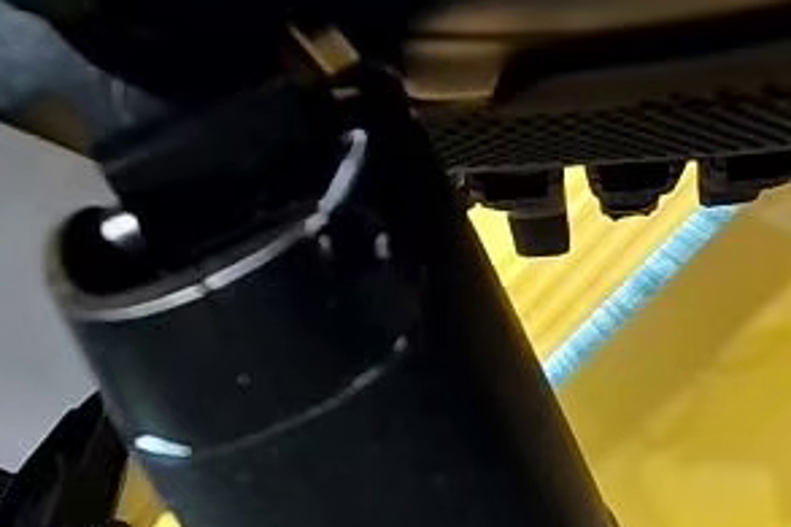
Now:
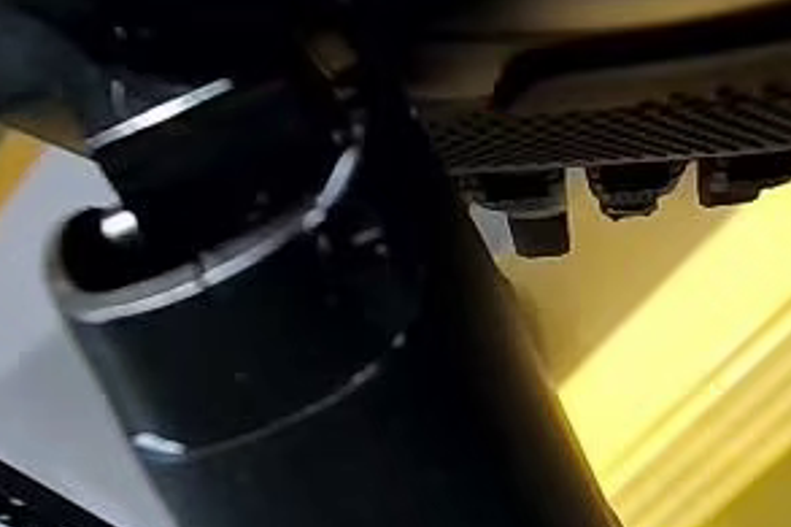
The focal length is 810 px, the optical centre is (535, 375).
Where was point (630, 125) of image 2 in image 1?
on the gripper
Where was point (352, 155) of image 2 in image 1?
on the gripper
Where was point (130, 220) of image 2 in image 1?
on the gripper
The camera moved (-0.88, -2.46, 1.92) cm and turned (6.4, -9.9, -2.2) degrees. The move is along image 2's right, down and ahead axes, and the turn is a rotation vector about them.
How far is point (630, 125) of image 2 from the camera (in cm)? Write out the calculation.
Same point in image 1: it moves with the camera, so can't triangulate
Estimated depth ≈ 8.0 cm
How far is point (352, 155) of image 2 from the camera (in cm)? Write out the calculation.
Same point in image 1: it moves with the camera, so can't triangulate
Estimated depth ≈ 6.3 cm
